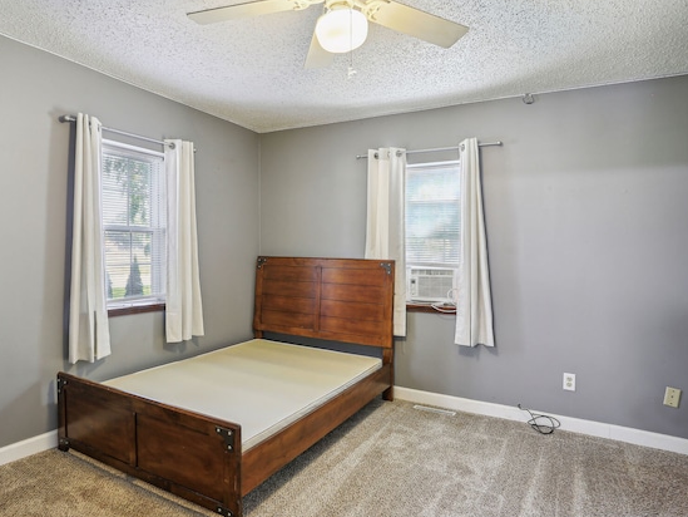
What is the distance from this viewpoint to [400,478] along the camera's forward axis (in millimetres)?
2359

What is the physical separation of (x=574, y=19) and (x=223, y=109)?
2543mm

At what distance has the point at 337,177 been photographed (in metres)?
3.87

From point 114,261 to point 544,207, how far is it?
310cm

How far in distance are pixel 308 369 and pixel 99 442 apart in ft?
4.51

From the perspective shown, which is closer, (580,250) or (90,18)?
(90,18)

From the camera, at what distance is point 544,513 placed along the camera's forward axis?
209cm

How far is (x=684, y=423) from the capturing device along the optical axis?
277 centimetres

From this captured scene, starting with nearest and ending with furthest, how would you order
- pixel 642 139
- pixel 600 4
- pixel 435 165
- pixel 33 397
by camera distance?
1. pixel 600 4
2. pixel 33 397
3. pixel 642 139
4. pixel 435 165

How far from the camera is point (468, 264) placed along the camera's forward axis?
3.20m

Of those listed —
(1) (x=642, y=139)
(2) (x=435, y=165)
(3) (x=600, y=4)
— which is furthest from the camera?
(2) (x=435, y=165)

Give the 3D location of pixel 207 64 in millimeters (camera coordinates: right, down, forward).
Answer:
(-866, -1223, 2645)

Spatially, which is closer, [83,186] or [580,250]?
[83,186]

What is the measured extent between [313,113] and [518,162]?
170cm

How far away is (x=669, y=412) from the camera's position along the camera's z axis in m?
2.81

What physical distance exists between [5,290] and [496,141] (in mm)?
3383

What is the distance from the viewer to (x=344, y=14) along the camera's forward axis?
5.22ft

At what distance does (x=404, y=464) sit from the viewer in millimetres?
2513

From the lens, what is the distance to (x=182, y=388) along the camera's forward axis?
2547 mm

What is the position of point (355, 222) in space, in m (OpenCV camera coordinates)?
(0.10, -0.32, 3.80)

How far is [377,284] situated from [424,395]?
3.26ft

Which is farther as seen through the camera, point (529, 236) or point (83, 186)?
point (529, 236)

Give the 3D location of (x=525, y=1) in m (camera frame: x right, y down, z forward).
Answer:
(0.84, -1.19, 2.03)
